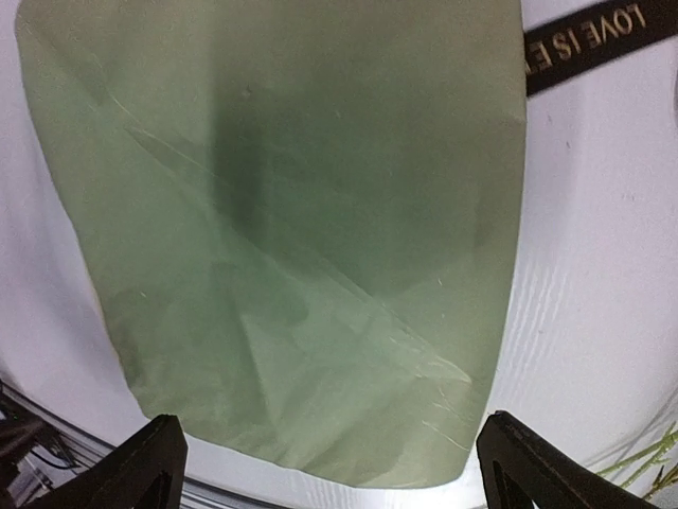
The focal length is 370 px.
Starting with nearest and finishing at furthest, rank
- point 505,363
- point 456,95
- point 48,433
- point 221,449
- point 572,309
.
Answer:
point 456,95, point 572,309, point 505,363, point 221,449, point 48,433

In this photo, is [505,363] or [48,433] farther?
[48,433]

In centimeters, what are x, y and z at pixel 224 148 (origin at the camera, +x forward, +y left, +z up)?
(15.4, 4.8, 4.7)

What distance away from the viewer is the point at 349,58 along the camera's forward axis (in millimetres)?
133

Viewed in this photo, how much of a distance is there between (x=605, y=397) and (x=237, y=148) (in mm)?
242

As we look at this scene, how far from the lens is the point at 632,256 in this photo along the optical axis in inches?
5.20

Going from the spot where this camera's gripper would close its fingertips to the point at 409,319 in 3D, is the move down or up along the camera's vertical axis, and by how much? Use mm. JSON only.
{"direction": "up", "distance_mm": 22}

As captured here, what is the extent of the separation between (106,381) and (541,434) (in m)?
0.34

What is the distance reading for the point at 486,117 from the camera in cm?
12.9

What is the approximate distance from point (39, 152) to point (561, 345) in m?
0.34

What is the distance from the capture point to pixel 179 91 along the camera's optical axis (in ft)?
0.50

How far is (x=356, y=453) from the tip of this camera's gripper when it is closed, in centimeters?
12.8

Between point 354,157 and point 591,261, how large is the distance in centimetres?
11.9

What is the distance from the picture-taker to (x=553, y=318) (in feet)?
0.51

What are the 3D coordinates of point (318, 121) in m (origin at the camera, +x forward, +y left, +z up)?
(0.144, 0.005, 0.055)

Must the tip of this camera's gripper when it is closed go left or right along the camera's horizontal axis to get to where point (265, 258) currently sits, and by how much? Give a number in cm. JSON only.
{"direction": "left", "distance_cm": 3.2}

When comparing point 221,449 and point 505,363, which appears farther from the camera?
point 221,449

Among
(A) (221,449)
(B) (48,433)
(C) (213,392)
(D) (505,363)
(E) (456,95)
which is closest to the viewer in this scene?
(E) (456,95)

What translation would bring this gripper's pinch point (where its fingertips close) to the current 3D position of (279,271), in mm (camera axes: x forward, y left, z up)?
(69, 26, 44)

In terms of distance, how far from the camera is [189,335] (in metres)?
0.21

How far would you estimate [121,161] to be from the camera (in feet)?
0.58

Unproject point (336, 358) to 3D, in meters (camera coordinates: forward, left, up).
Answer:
(0.178, -0.003, -0.052)

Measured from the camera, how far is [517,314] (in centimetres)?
15.8

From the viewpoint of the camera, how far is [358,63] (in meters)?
0.13

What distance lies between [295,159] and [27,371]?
450mm

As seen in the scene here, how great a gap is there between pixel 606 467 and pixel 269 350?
25.7 cm

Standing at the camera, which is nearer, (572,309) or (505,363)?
(572,309)
